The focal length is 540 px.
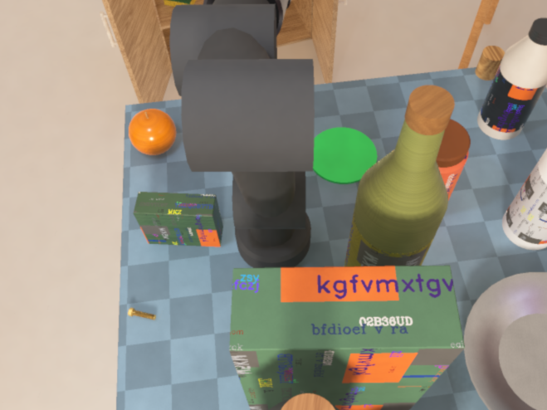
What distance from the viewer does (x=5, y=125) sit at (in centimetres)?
178.8

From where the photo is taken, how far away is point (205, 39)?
37.7cm

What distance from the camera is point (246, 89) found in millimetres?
296

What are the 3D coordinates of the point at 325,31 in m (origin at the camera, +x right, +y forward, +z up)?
(0.163, 1.689, 0.539)

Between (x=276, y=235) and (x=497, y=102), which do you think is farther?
(x=497, y=102)

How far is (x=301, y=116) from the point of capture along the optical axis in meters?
0.293

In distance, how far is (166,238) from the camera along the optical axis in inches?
25.08

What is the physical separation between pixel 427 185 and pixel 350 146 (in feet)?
1.006

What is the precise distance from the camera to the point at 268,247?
1.984ft

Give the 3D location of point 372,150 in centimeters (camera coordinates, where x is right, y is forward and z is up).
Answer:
(12.9, 70.8, 7.1)

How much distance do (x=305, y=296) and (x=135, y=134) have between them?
1.285 feet

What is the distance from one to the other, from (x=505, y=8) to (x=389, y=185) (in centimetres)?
190.5

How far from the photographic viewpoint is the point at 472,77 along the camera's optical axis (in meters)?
0.775

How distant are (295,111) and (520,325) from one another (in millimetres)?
424

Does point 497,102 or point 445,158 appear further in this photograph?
point 497,102

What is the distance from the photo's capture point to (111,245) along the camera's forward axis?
1.543 meters
